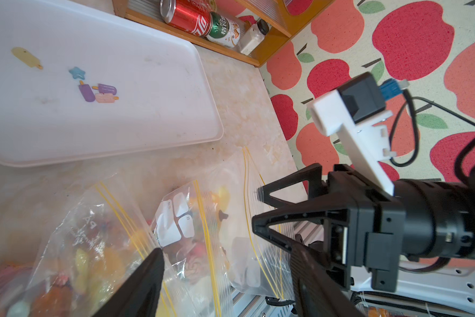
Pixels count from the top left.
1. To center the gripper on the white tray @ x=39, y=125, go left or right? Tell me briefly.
The white tray is positioned to the gripper's left.
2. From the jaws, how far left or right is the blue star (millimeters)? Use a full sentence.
Laterally, the blue star lies away from the gripper tips by 239 millimeters left.
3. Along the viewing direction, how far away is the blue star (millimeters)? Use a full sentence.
The z-distance from the camera to the blue star is 295 millimeters.
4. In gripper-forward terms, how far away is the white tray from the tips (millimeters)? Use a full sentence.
The white tray lies ahead of the gripper tips, along the gripper axis, by 172 millimeters.
